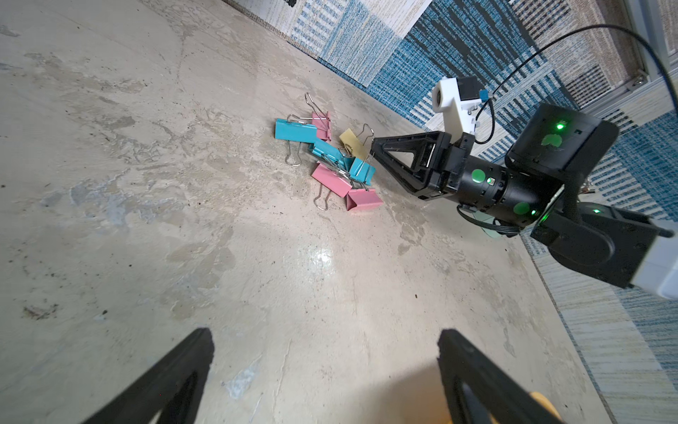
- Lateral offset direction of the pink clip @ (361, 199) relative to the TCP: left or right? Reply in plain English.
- Aligning the TCP with the pink clip @ (361, 199) requires a shift to the right.
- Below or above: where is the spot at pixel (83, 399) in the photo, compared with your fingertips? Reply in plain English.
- The spot at pixel (83, 399) appears below the fingertips in the photo.
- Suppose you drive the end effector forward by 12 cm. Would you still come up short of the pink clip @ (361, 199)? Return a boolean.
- True
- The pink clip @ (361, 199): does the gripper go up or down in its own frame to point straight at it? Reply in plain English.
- In gripper coordinates, the vertical direction toward the pink clip @ (361, 199) is down.
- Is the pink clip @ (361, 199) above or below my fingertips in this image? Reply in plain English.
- In the image, the pink clip @ (361, 199) is above the fingertips.
